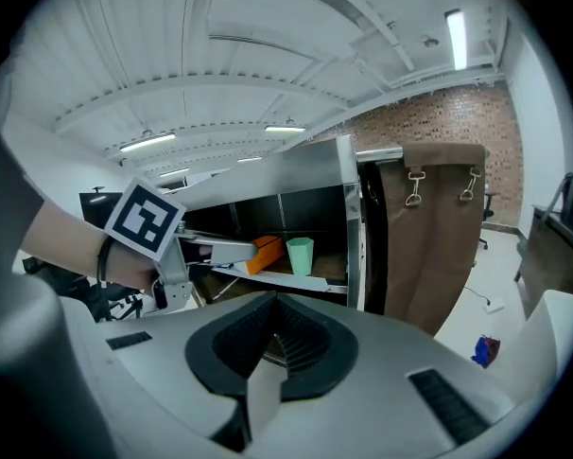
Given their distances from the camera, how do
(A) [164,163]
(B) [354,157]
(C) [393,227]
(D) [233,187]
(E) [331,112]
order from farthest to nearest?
(A) [164,163], (E) [331,112], (D) [233,187], (C) [393,227], (B) [354,157]

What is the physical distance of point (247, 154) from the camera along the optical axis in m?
5.306

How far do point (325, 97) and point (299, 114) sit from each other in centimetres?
91.3

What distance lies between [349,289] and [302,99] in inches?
141.88

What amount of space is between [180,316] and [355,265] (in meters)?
0.273

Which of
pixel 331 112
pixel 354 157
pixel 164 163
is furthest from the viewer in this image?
pixel 164 163

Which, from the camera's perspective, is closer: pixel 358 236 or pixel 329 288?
pixel 358 236

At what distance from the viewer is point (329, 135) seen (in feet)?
11.322

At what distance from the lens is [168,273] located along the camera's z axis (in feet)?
0.387

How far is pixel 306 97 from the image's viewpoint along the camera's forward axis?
212.6cm

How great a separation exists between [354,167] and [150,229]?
0.274 metres

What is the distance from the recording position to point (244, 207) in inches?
34.66

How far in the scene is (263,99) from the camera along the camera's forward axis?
2.220 meters

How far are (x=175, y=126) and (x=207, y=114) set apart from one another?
31.67 inches

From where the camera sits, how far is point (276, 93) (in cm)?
206.5

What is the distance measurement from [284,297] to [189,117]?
366.1 centimetres

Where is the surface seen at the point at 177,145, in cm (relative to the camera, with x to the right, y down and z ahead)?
(-307.1, -236.0, 302.4)

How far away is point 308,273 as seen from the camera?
37.5 centimetres

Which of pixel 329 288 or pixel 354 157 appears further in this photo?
pixel 329 288

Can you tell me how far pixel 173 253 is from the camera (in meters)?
0.122

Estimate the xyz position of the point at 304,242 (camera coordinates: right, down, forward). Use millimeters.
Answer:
(47, 34, 363)

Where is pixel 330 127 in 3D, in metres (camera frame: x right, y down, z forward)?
(1.232, -2.790, 3.317)
